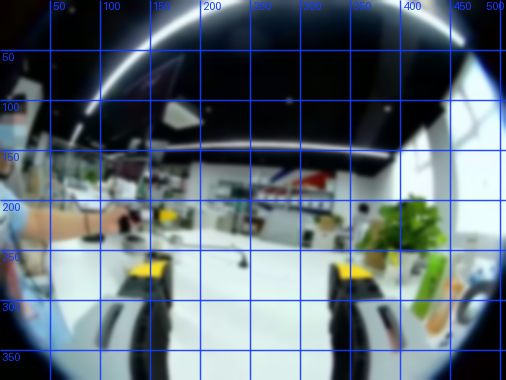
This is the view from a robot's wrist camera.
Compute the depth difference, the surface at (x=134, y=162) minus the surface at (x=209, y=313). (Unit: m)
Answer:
0.43 metres.
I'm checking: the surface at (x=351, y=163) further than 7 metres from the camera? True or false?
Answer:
False.
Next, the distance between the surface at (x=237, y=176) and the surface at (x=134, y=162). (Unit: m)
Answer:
4.89 metres.
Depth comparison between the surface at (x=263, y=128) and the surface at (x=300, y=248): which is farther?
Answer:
The surface at (x=263, y=128).
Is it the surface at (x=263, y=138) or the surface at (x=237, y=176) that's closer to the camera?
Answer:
The surface at (x=263, y=138).
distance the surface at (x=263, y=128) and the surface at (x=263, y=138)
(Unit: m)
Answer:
0.49 metres.
